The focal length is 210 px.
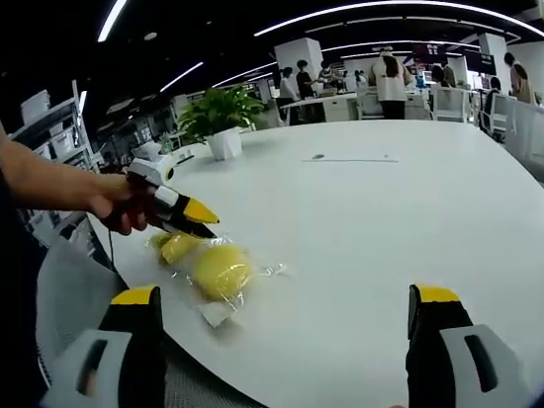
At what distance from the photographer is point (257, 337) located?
0.198 m

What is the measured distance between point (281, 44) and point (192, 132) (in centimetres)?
566.3

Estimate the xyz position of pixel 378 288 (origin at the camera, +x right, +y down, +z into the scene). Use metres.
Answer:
(0.123, 0.101, 0.207)

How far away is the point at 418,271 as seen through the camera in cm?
20.3

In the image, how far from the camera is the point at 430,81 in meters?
1.978

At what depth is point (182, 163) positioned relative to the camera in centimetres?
113.9

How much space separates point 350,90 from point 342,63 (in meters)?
2.103

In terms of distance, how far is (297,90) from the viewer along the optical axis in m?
3.804

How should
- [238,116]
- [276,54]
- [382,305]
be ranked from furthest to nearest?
[276,54] > [238,116] > [382,305]

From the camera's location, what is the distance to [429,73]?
193.3cm

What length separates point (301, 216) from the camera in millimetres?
380

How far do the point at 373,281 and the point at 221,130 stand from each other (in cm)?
80.5

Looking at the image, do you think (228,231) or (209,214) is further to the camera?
(228,231)

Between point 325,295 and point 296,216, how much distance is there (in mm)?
183

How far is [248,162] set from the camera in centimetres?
76.7

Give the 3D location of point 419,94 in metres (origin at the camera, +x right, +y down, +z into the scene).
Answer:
(2.018, -1.513, 2.038)

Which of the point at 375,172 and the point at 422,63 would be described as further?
the point at 422,63

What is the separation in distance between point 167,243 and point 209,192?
281 millimetres

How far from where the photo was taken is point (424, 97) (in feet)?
6.610

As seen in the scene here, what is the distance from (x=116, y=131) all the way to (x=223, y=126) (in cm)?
586.4

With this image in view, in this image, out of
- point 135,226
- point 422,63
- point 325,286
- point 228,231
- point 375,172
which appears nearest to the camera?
point 325,286

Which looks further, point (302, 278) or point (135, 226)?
point (135, 226)

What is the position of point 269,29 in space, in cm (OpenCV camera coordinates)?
(-12.3, -363.7, 321.2)
